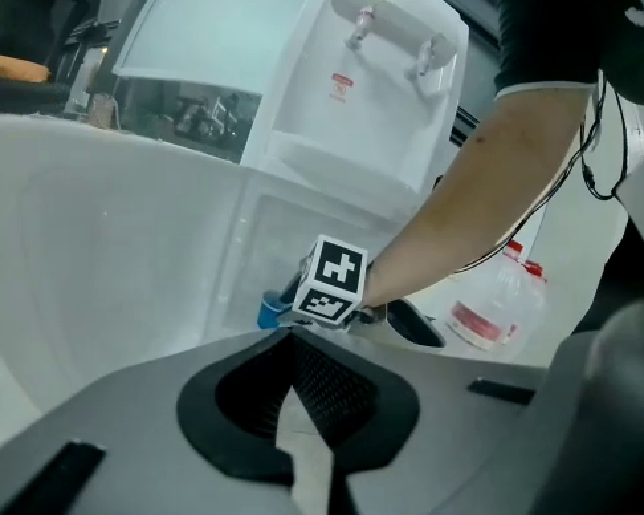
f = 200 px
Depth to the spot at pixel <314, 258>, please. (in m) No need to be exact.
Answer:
about 0.22m
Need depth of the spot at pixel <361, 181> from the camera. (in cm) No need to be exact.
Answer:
about 27cm
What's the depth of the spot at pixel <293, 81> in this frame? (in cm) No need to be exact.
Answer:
about 22cm
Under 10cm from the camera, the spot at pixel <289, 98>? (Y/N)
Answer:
N
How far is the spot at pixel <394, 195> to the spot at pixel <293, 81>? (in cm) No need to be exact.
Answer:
about 22cm
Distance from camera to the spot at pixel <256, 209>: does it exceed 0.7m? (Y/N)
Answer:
N
